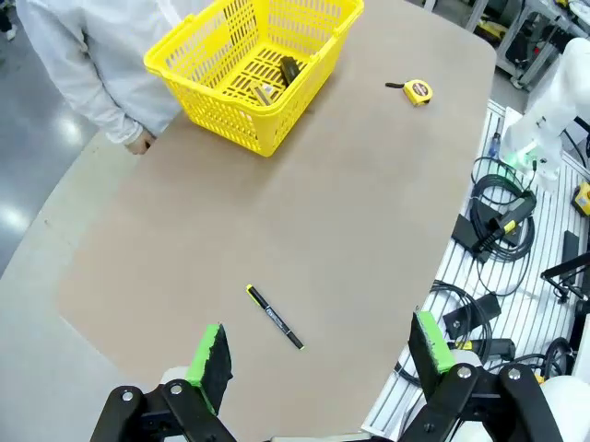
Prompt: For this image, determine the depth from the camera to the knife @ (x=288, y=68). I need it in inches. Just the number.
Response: 24.8

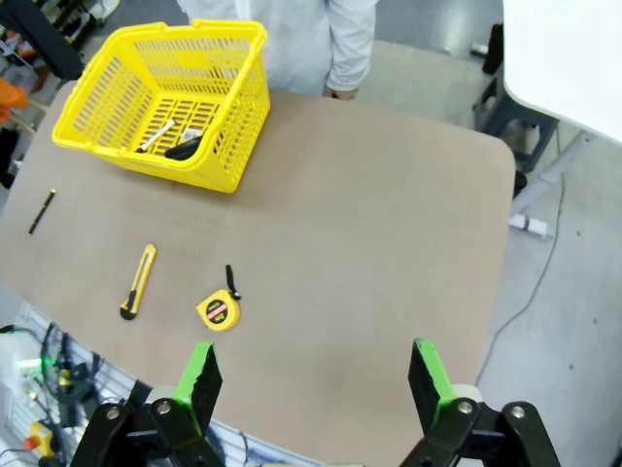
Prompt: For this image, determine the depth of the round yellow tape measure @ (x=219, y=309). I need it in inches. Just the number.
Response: 21.0

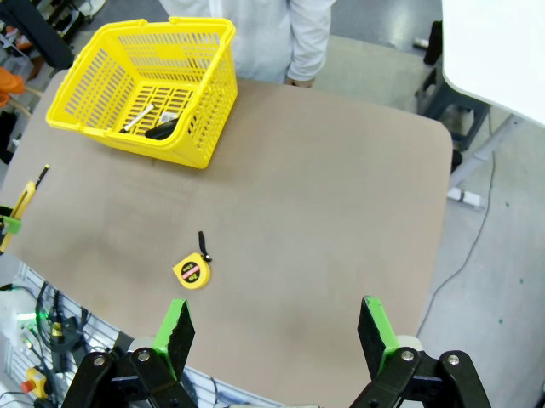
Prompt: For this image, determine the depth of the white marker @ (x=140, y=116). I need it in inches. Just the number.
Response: 25.1

